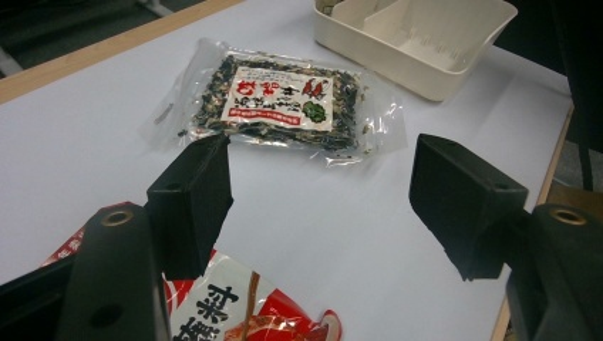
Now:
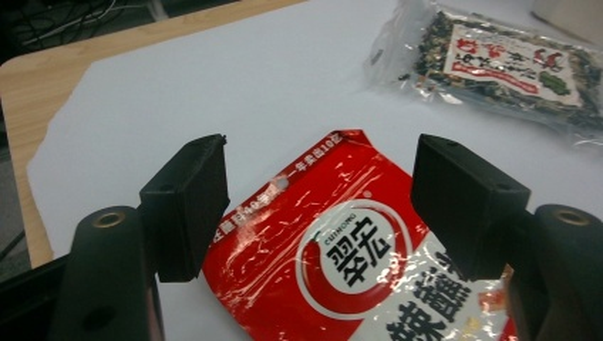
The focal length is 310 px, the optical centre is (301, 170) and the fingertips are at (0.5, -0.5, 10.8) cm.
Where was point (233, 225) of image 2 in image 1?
out of view
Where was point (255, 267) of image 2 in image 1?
out of view
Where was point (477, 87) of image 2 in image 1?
[247, 130]
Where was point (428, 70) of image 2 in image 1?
[208, 120]
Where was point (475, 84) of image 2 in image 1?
[247, 127]
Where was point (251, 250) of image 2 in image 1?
out of view
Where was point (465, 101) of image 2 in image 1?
[241, 144]
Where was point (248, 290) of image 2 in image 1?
out of view
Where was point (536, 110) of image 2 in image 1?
[296, 141]
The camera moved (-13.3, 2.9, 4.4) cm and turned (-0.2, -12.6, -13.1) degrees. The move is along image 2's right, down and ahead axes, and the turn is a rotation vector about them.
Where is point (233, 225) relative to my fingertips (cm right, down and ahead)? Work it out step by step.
Same point in image 1: out of view, so can't triangulate
Depth by eye ≈ 19.1 cm
Right of the camera = (x − centre x) × depth / focal length = (233 − 301) × 19.1 / 310 = -4.2 cm
Down from the camera = (y − centre y) × depth / focal length = (225 − 170) × 19.1 / 310 = 3.4 cm
Offset = (right, down, depth) − fingertips = (-4.2, 3.4, 19.1) − (0.5, -0.5, 10.8) = (-4.7, 3.9, 8.3) cm
Between the fingers? no
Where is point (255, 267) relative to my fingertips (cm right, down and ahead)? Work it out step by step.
Same point in image 1: out of view, so can't triangulate
Depth by eye ≈ 18.1 cm
Right of the camera = (x − centre x) × depth / focal length = (255 − 301) × 18.1 / 310 = -2.7 cm
Down from the camera = (y − centre y) × depth / focal length = (267 − 170) × 18.1 / 310 = 5.7 cm
Offset = (right, down, depth) − fingertips = (-2.7, 5.7, 18.1) − (0.5, -0.5, 10.8) = (-3.2, 6.2, 7.3) cm
Between the fingers? no
